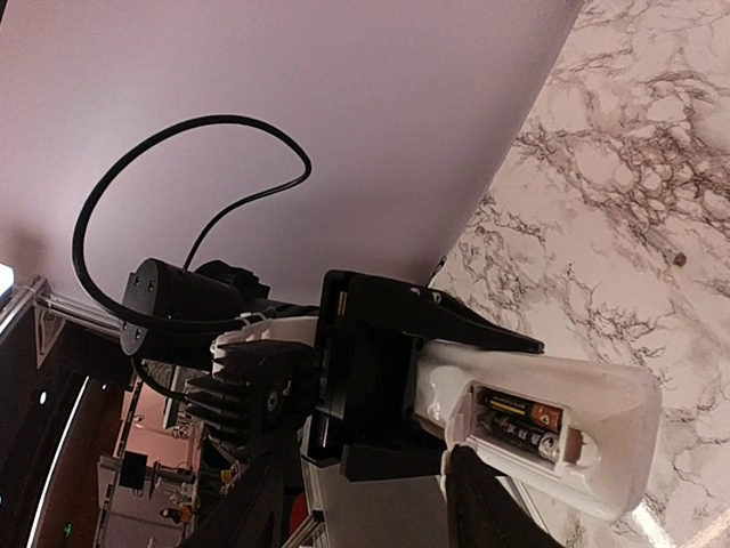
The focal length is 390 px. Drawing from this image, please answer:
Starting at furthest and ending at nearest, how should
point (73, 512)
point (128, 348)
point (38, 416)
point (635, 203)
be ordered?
point (38, 416)
point (73, 512)
point (635, 203)
point (128, 348)

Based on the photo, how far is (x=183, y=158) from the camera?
0.595 metres

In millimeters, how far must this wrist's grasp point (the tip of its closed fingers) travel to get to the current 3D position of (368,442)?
84

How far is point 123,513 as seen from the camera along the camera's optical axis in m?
2.533

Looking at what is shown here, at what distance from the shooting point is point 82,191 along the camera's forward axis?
57.9 centimetres

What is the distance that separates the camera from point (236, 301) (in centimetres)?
22.5

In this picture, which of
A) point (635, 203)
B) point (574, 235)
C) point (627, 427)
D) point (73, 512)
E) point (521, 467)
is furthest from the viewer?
point (73, 512)

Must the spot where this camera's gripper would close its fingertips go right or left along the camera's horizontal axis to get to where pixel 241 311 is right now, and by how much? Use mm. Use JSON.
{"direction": "left", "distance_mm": 70}

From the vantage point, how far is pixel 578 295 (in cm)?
41.4

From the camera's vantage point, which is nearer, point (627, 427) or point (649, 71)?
point (627, 427)

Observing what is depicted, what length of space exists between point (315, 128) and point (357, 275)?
1.620 feet

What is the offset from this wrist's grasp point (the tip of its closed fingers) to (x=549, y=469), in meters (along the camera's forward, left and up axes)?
(0.015, -0.062, -0.015)

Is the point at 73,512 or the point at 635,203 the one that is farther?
the point at 73,512

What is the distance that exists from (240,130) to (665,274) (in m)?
0.619

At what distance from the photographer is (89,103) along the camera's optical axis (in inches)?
20.16

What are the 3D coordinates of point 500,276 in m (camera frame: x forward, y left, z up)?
(0.553, -0.212, -0.008)

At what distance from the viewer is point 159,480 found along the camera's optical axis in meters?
2.770

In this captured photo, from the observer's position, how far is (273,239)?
2.275 feet

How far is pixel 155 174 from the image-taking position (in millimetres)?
598

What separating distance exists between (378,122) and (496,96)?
0.728 ft

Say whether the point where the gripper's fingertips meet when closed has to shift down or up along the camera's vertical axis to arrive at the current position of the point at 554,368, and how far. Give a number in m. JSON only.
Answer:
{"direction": "up", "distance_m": 0.018}

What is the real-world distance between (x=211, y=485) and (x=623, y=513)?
351.4 cm

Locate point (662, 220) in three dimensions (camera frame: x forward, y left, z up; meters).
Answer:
(0.331, -0.327, 0.054)

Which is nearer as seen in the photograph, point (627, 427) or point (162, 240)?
point (627, 427)

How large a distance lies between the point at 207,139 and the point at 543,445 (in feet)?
2.062

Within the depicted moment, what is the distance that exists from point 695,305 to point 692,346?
0.129 ft

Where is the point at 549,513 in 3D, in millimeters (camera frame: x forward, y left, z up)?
(338, -211, -264)
